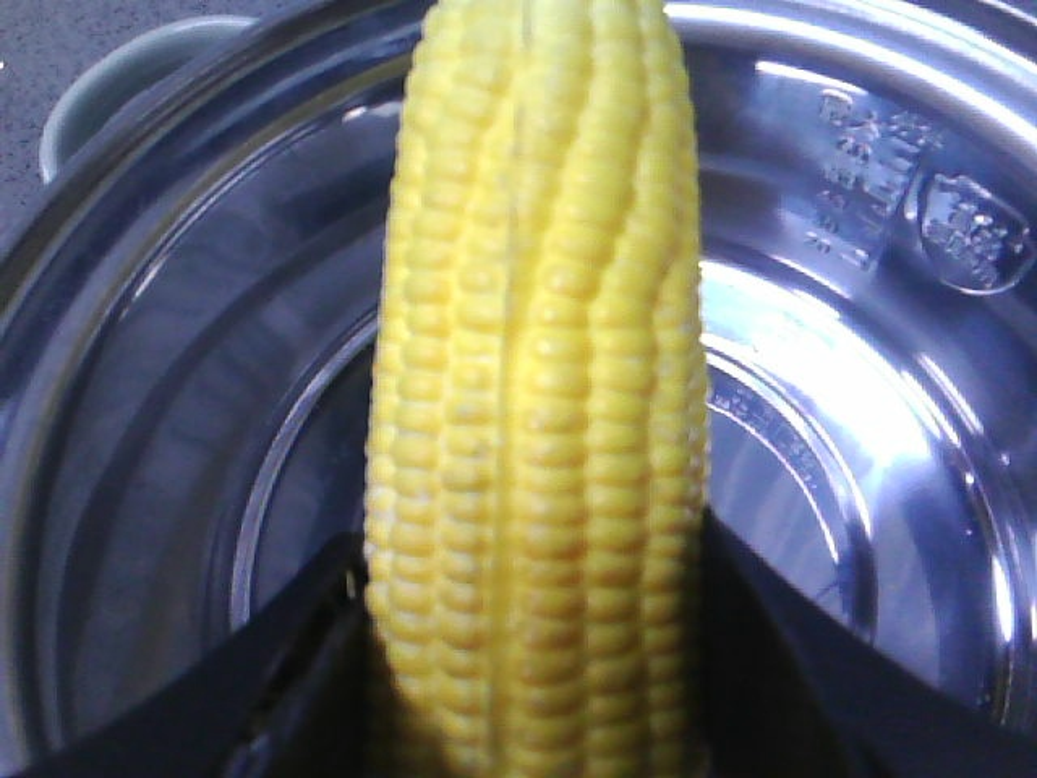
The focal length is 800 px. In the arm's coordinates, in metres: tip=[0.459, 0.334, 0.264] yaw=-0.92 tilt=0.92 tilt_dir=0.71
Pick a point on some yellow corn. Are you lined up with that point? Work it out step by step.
Yellow corn: pixel (538, 441)
Going straight down, the gripper lands at: (533, 589)
Error right in the picture ~ 0.003 m
Error up in the picture ~ 0.006 m
Picture right, in the arm's axes = (cos(yaw), sin(yaw)) = (cos(-0.92), sin(-0.92)) = (0.606, -0.796)
Picture up, in the arm's axes = (-sin(yaw), cos(yaw)) = (0.796, 0.606)
Move = error right * picture right + error up * picture up = 0.003 * (0.606, -0.796) + 0.006 * (0.796, 0.606) = (0.007, 0.001) m
New position = tip + move = (0.459, 0.334) + (0.007, 0.001) = (0.466, 0.335) m
Length of the move = sqrt(0.007**2 + 0.001**2) = 0.007 m
Lined up (within 0.02 m)? 0.007 < 0.02, so yes
